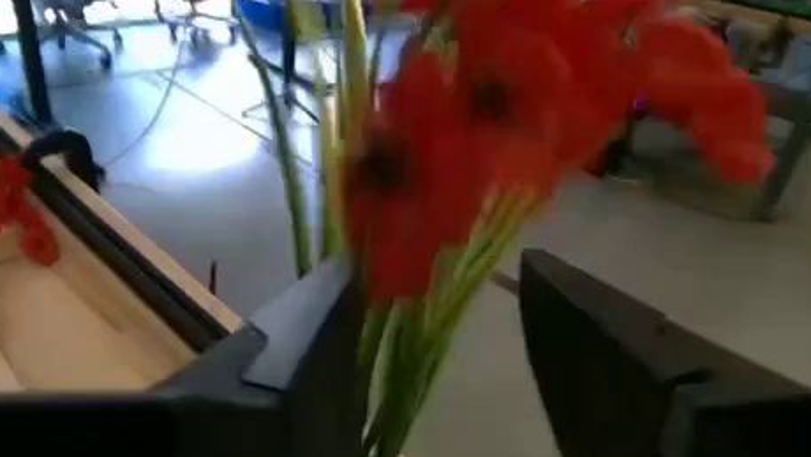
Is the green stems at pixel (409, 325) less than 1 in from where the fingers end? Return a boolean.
true
